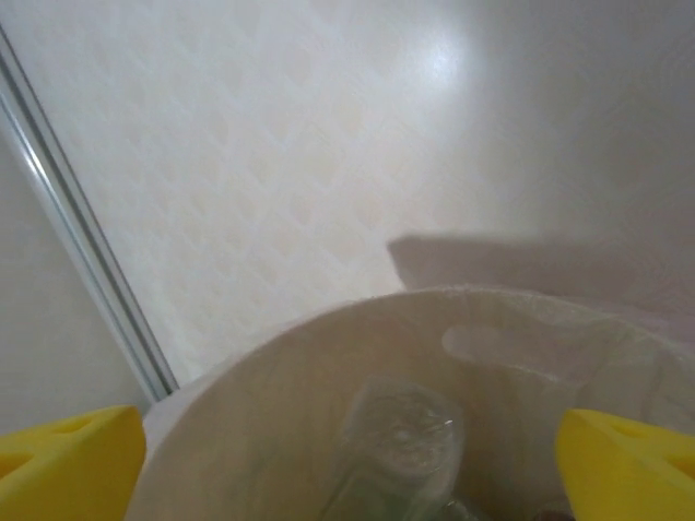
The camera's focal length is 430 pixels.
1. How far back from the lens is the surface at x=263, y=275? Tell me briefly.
The z-distance from the camera to the surface at x=263, y=275 is 0.424 metres.
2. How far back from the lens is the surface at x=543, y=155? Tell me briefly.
The z-distance from the camera to the surface at x=543, y=155 is 0.236 metres.
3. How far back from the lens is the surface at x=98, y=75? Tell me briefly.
The z-distance from the camera to the surface at x=98, y=75 is 0.405 metres.
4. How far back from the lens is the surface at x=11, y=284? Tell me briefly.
The z-distance from the camera to the surface at x=11, y=284 is 0.521 metres.
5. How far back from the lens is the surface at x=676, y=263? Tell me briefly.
The z-distance from the camera to the surface at x=676, y=263 is 0.230 metres.
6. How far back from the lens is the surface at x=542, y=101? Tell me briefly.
The z-distance from the camera to the surface at x=542, y=101 is 0.223 metres.
